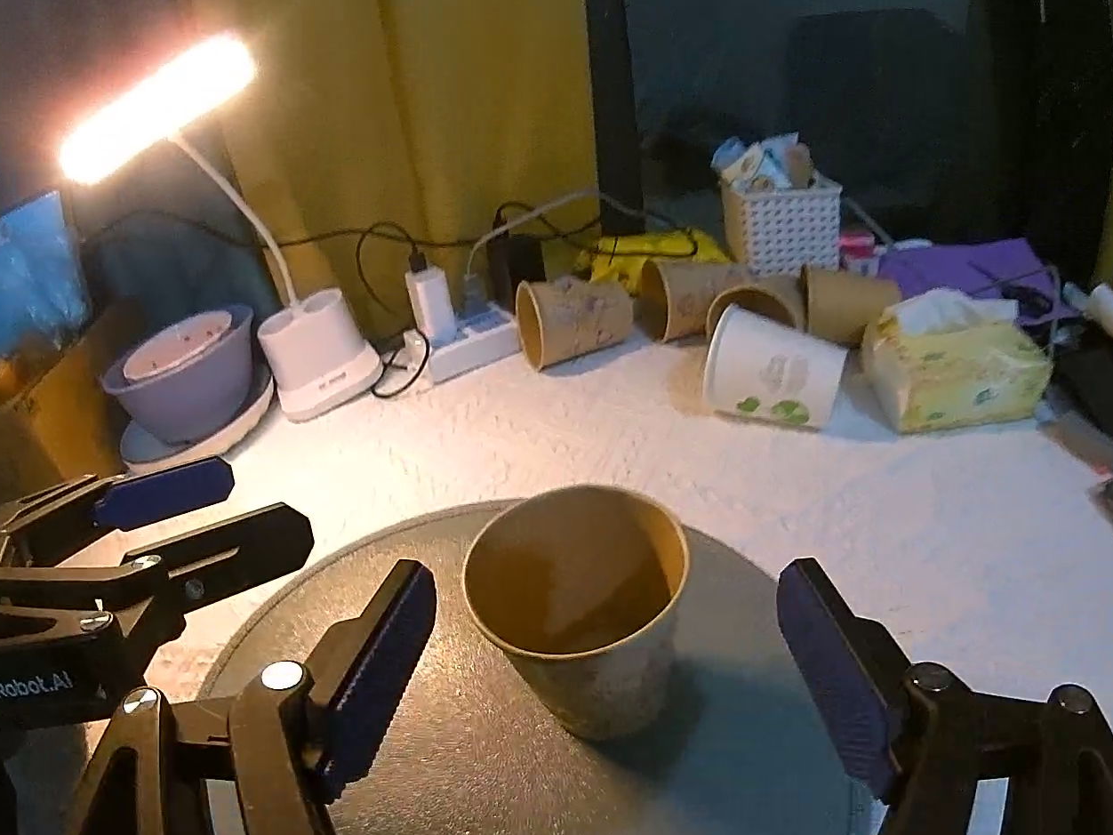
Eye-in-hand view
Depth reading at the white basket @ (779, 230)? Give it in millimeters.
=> 454 millimetres.
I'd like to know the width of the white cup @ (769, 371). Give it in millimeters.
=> 83 millimetres.
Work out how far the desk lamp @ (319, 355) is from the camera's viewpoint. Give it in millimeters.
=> 453 millimetres.
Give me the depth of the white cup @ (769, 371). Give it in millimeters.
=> 324 millimetres.
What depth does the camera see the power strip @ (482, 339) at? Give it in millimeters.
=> 464 millimetres.
